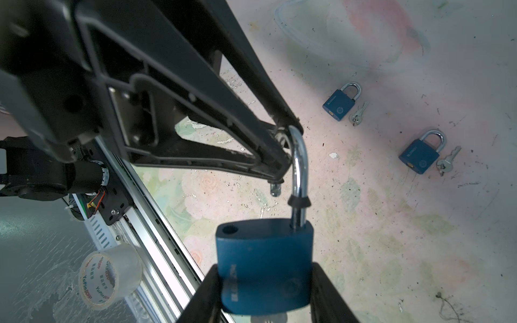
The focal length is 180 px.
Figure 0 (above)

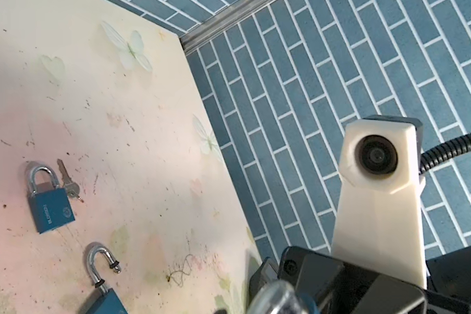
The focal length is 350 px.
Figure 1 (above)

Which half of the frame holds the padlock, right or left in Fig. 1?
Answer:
left
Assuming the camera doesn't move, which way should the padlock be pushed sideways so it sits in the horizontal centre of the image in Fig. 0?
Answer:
left
